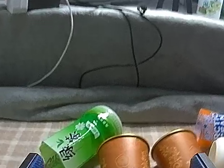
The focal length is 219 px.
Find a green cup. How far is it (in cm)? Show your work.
Pixel: (83, 147)
Opposite edges: (68, 124), (94, 157)
Size in pixels = √((94 - 68)² + (157 - 124)²) = 42 px
True size ≈ 5.7 cm
Depth = focal length · true size / size in pixels = 219 · 5.7 / 42 = 29.7 cm
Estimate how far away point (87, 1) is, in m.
1.043
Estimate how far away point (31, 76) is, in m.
0.410
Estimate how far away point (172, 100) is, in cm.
40.4
